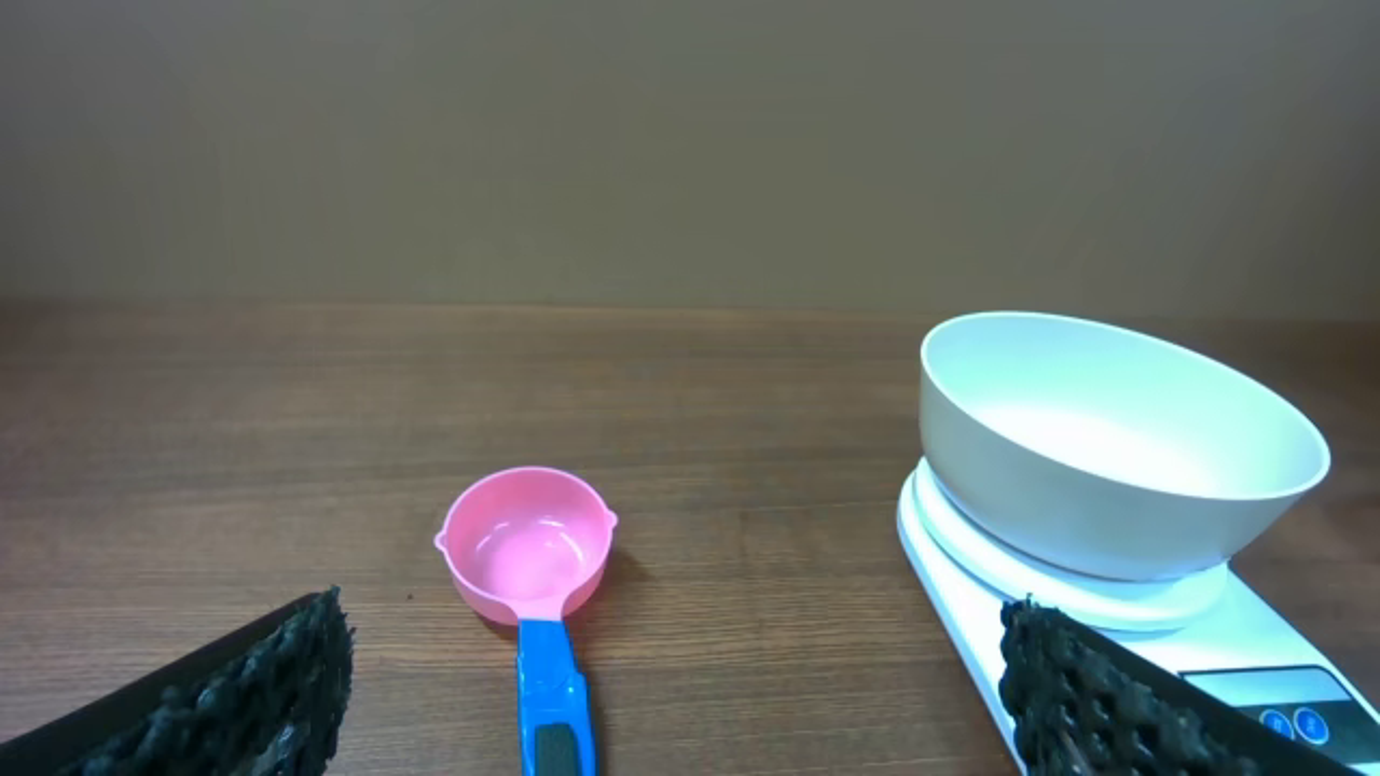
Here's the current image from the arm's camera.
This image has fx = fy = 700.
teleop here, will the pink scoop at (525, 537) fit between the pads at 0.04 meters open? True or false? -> False.
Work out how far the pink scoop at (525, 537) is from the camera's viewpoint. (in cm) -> 34.4 centimeters.
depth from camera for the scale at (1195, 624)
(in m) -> 0.303 meters.
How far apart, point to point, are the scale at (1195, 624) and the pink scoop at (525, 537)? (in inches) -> 12.1 inches.
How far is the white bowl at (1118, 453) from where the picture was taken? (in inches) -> 14.7 inches.
